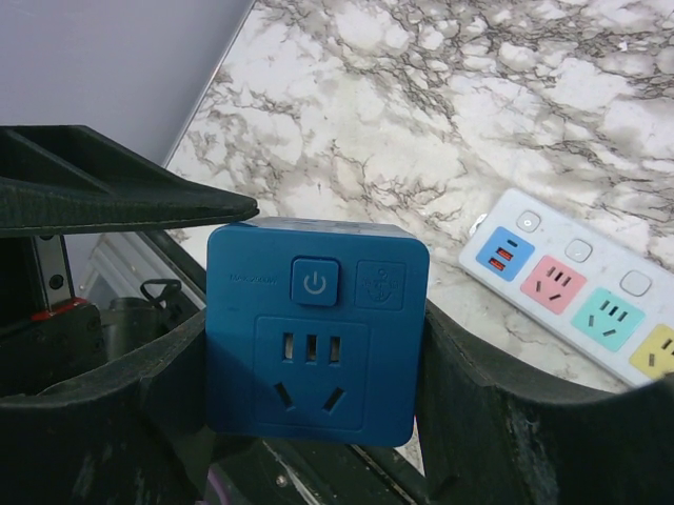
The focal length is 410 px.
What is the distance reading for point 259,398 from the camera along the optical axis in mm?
110

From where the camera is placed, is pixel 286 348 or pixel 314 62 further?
pixel 314 62

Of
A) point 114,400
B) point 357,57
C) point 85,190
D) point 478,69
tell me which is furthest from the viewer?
point 357,57

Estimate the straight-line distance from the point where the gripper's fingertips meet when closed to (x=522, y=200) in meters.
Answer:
0.24

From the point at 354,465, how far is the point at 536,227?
0.893 ft

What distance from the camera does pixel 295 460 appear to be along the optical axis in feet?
1.38

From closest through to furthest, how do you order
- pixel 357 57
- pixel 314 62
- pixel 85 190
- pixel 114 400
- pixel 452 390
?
pixel 114 400 < pixel 452 390 < pixel 85 190 < pixel 357 57 < pixel 314 62

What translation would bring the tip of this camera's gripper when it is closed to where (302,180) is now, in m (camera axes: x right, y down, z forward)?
(-0.038, -0.107, 0.331)

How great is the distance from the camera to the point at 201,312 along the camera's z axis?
0.13 metres

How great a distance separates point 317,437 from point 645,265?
0.28m

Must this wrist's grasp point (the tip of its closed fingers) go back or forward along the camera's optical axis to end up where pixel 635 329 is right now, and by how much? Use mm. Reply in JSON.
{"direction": "forward", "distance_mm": 130}

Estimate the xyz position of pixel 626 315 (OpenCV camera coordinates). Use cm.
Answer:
(19.8, 4.1, 28.3)

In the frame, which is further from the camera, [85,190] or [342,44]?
[342,44]

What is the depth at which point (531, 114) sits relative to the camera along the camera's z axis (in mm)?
367

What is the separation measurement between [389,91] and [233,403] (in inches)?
16.02

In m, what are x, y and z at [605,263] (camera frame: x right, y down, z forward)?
(0.191, 0.006, 0.294)

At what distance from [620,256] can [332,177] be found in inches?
11.14

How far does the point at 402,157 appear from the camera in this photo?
42.2 centimetres

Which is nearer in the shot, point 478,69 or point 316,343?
point 316,343

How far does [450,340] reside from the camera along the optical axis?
0.328ft

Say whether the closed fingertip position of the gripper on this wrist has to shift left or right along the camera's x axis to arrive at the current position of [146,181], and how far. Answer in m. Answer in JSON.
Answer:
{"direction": "left", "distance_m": 0.055}

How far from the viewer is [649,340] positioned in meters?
0.27

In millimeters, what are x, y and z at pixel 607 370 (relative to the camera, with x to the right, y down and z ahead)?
(201, 87, 308)

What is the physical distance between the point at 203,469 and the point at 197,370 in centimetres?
2.9

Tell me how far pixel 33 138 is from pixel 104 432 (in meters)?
0.12

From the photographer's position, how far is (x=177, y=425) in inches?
3.65

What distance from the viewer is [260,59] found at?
1.812 ft
